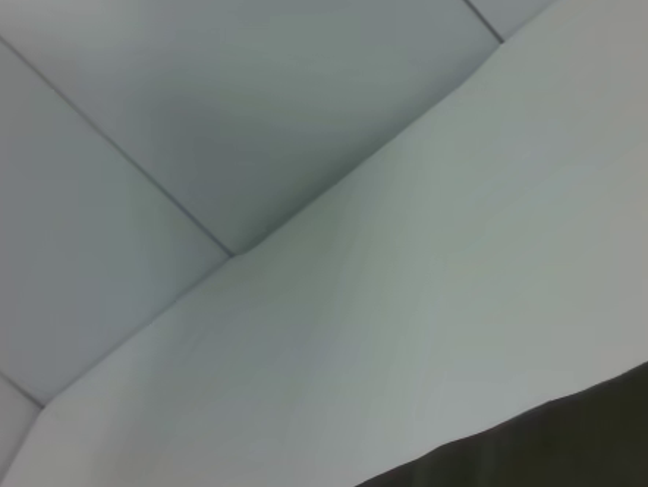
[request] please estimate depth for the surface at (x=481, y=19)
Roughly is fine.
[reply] roughly 912 mm
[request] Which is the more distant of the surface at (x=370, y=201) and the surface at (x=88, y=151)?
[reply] the surface at (x=88, y=151)
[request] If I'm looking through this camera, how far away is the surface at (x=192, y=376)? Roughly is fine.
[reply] roughly 905 mm
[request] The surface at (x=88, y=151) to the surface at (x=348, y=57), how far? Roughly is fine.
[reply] roughly 323 mm
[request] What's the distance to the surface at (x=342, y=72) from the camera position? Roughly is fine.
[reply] roughly 952 mm
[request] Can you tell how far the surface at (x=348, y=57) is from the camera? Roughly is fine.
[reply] roughly 943 mm
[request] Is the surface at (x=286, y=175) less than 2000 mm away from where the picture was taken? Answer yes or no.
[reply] yes
